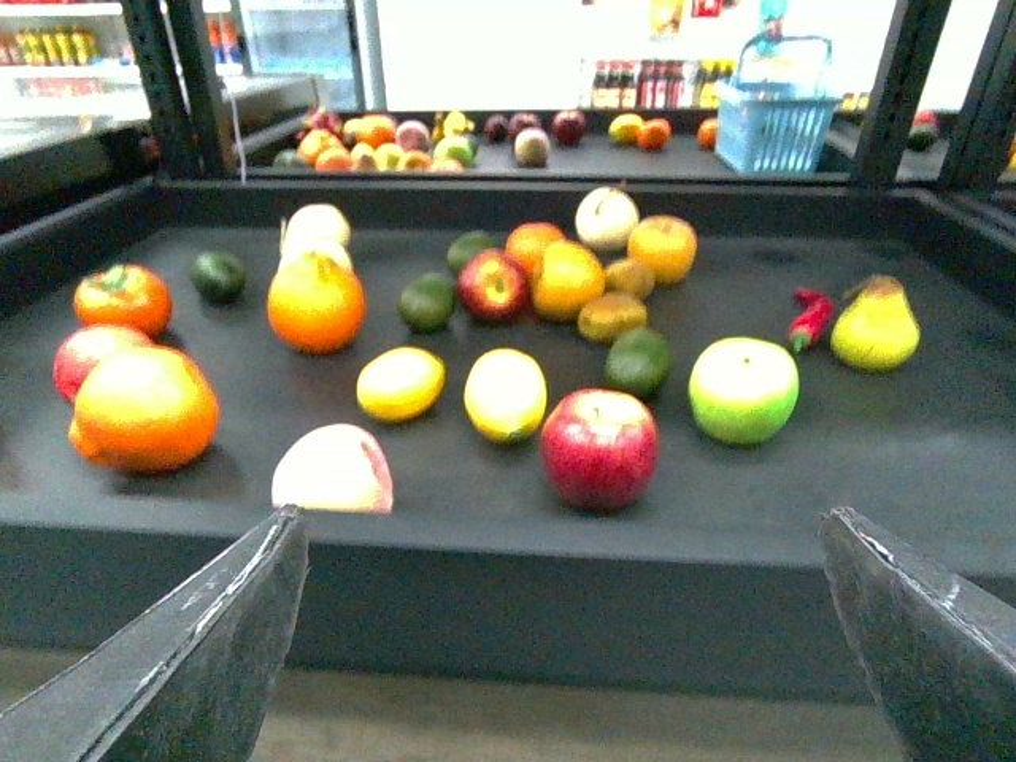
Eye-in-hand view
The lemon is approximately 6.9 cm in width.
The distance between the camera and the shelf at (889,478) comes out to 48.7 cm.
